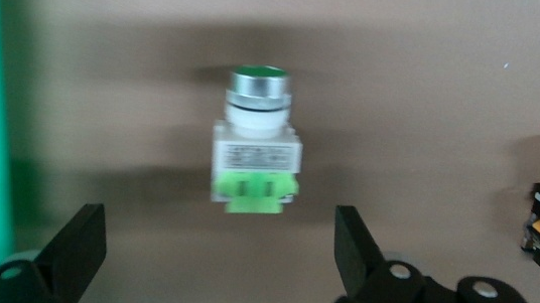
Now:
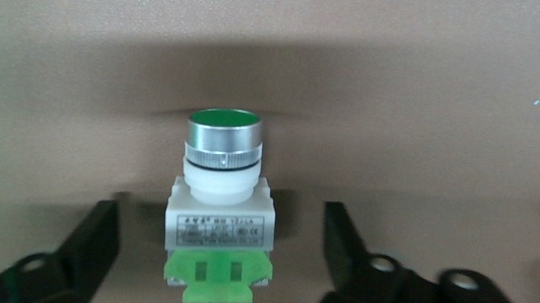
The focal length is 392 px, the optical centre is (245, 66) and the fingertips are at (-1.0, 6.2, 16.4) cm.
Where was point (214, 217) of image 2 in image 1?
[253, 146]
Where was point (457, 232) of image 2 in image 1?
[438, 170]
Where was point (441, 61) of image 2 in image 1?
[431, 31]
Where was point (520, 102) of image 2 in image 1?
[493, 65]
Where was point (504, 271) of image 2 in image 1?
[472, 200]
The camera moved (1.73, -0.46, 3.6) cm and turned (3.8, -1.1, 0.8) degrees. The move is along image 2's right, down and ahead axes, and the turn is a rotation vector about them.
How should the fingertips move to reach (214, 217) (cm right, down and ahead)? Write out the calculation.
In image 1: (253, 146)
Lens distortion: small
Without the rotation = (253, 146) rotated by (-3.8, 1.1, -0.8) degrees = (262, 173)
Shift in x = 262 - 214 = 48 px
Pixels from centre = 262 - 245 = 17 px
Depth = (focal length * move right - pixels from centre * move ahead) / shift = (392 * 1.73 - 17 * 3.6) / 48 = (678.16 - 61.2) / 48 = 616.96 / 48 = 12.9 cm
Right of the camera = (x - centre x) * depth / focal length = (214 - 245) * 12.9 / 392 = -1.0 cm
Down from the camera = (y - centre y) * depth / focal length = (217 - 66) * 12.9 / 392 = 5.0 cm
From the fingertips = (right, down, depth) - fingertips = (-1.0, 5.0, 12.9) - (-1.0, 6.2, 16.4) = (0.0, -1.2, -3.5) cm
Would the fingertips close on that exact spot? maybe
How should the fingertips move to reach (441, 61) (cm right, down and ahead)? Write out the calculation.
In image 1: (431, 31)
Lens distortion: small
Without the rotation = (431, 31) rotated by (-3.8, 1.1, -0.8) degrees = (439, 54)
Shift in y = 54 - 61 = -7 px, too small to triangulate
Depth ~ 15.7 cm
Right of the camera = (x - centre x) * depth / focal length = (441 - 245) * 15.7 / 392 = 7.8 cm
Down from the camera = (y - centre y) * depth / focal length = (61 - 66) * 15.7 / 392 = -0.2 cm
From the fingertips = (right, down, depth) - fingertips = (7.8, -0.2, 15.7) - (-1.0, 6.2, 16.4) = (8.8, -6.4, -0.7) cm
Would the fingertips close on that exact spot? no
